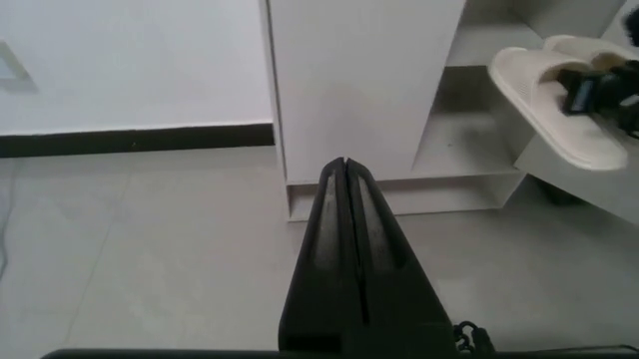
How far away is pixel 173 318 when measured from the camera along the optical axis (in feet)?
1.672

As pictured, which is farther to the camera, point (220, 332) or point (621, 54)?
point (220, 332)

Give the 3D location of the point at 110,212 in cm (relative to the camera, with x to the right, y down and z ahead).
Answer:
(-39.1, 5.7, 62.1)

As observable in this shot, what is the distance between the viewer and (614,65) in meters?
0.311

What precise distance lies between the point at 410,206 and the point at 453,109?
20.5cm

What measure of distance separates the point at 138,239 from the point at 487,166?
0.625m

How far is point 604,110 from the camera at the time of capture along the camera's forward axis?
29.6cm

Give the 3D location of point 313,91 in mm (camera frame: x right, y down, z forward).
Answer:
(-3, -111, 394)

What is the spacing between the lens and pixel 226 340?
49.3 centimetres

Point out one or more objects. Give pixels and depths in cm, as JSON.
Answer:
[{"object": "white slippers", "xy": [544, 100], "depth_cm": 31.9}]

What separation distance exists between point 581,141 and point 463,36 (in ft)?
0.833

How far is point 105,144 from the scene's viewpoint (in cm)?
68.1

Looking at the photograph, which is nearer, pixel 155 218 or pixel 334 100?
pixel 334 100

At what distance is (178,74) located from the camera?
597mm

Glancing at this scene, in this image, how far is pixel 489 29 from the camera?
0.486 meters

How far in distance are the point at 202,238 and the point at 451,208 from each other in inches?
18.77

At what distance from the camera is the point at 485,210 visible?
637 mm

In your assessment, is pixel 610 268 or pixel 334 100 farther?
pixel 610 268
